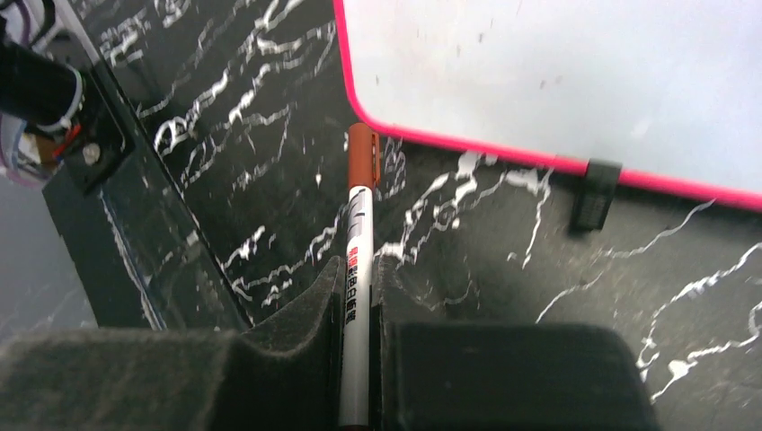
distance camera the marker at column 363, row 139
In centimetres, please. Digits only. 18.4
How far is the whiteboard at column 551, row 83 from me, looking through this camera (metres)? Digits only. 0.165
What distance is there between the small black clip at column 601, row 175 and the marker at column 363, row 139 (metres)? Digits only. 0.106
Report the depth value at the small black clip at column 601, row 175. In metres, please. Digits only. 0.165
